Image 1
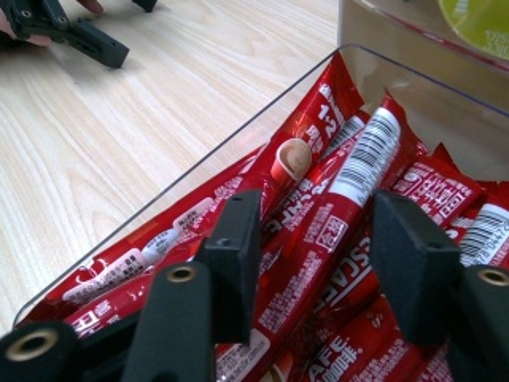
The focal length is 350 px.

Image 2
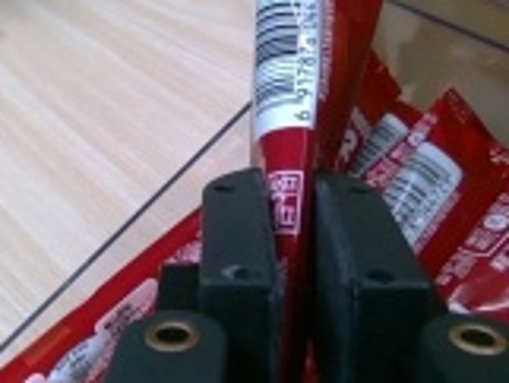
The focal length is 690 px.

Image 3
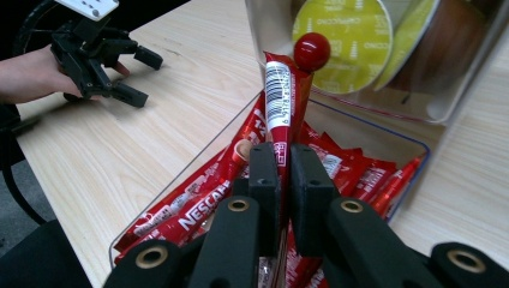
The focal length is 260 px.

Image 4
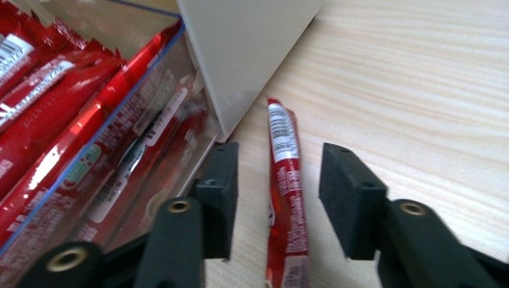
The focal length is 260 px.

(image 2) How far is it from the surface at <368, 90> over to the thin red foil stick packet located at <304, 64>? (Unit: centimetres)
6.7
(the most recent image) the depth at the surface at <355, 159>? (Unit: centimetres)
8.5
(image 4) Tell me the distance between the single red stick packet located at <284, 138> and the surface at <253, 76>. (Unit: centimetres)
3.6
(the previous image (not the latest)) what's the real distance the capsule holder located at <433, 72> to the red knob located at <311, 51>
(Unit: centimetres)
5.2
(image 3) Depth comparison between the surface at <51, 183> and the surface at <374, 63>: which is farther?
surface at <51, 183>
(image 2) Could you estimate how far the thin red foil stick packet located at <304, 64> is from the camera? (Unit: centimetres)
10.4
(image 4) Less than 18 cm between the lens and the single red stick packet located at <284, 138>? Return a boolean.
true
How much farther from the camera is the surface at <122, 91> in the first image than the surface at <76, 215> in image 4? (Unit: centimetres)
20.6
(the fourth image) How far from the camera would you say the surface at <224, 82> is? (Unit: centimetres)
11.1
